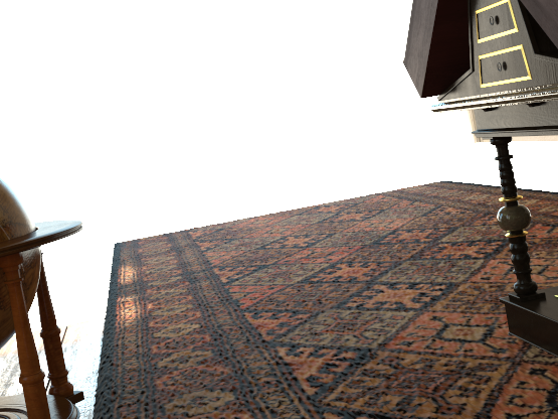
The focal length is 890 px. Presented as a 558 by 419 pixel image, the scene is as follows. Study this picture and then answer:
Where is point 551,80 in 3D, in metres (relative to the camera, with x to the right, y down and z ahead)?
(0.99, -0.47, 3.27)

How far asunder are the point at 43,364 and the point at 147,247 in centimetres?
512

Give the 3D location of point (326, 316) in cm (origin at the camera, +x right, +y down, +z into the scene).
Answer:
(28, 65, 546)

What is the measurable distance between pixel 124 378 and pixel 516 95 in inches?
102

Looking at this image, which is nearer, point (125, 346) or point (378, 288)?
point (125, 346)

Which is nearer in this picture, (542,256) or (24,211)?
(24,211)

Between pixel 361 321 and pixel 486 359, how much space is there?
46.0 inches

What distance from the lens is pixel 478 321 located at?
477 cm

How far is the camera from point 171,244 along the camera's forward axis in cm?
1058

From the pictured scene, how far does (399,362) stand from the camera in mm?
4279

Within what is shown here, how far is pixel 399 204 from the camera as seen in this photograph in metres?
10.6

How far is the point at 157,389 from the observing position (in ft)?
14.8

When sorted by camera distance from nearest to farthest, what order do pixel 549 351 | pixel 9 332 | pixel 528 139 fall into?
pixel 9 332 → pixel 549 351 → pixel 528 139

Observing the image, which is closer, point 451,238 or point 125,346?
point 125,346

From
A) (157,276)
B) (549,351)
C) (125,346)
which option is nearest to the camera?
(549,351)

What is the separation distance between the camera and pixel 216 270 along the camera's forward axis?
314 inches

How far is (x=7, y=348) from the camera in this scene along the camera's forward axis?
6.24 metres

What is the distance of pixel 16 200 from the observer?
11.3 ft

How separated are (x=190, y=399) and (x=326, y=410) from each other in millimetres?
779

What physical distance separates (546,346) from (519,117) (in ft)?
3.38

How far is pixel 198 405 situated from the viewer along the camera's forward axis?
4126 millimetres

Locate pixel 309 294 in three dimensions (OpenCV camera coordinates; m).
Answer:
(0.21, 0.58, 6.22)

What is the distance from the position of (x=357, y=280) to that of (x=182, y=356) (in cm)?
176
